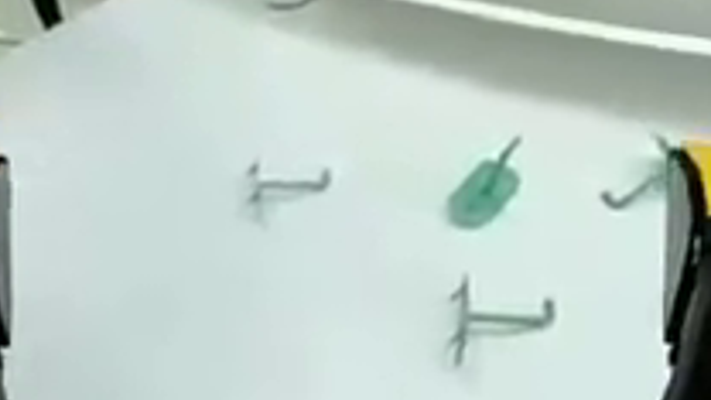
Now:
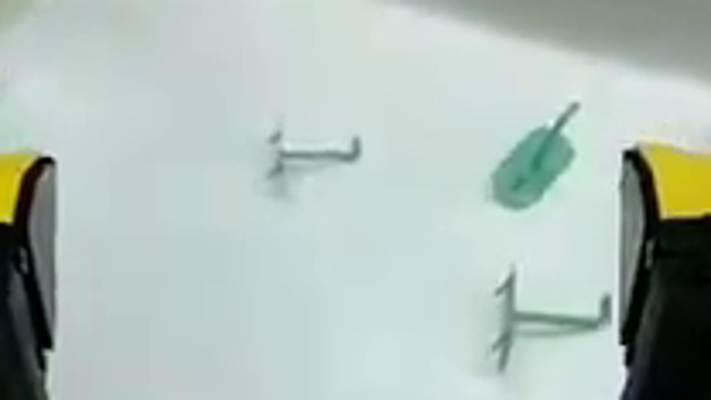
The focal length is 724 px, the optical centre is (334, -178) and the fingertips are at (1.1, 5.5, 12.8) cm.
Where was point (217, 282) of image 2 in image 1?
[200, 293]
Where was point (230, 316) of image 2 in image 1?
[213, 322]
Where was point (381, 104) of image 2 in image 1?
[347, 141]
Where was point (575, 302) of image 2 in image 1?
[523, 304]
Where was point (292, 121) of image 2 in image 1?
[268, 155]
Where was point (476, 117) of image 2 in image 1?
[433, 152]
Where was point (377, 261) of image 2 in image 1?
[345, 274]
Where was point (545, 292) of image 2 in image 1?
[495, 296]
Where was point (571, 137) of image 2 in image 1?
[516, 167]
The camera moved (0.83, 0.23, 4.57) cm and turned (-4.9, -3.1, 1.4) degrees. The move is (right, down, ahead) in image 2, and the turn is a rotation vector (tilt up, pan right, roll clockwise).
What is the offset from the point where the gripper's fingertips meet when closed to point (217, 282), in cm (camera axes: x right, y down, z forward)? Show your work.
Same point in image 1: (200, 293)
Lens distortion: too large to triangulate
Estimated depth ≈ 26.9 cm
Right of the camera ≈ -5.2 cm
Down from the camera ≈ 20.2 cm
Offset = (right, down, depth) - fingertips = (-5.2, 20.2, 26.9) - (1.1, 5.5, 12.8) = (-6.3, 14.7, 14.1) cm
Between the fingers? no
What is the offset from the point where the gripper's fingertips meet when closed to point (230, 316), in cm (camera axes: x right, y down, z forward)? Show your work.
Same point in image 1: (213, 322)
Lens distortion: too large to triangulate
Estimated depth ≈ 24.9 cm
Right of the camera ≈ -4.3 cm
Down from the camera ≈ 20.6 cm
Offset = (right, down, depth) - fingertips = (-4.3, 20.6, 24.9) - (1.1, 5.5, 12.8) = (-5.4, 15.1, 12.1) cm
Between the fingers? no
